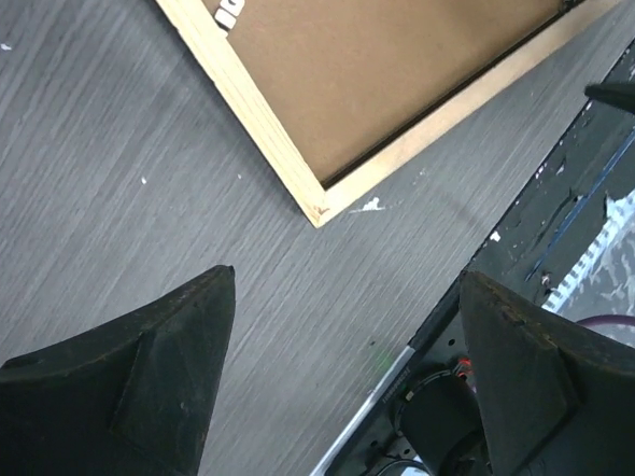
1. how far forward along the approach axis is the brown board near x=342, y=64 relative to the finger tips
126 millimetres
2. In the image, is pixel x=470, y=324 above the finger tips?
No
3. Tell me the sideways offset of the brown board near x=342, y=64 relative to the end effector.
Left by 3 millimetres
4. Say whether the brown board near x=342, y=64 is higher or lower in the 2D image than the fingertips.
Higher
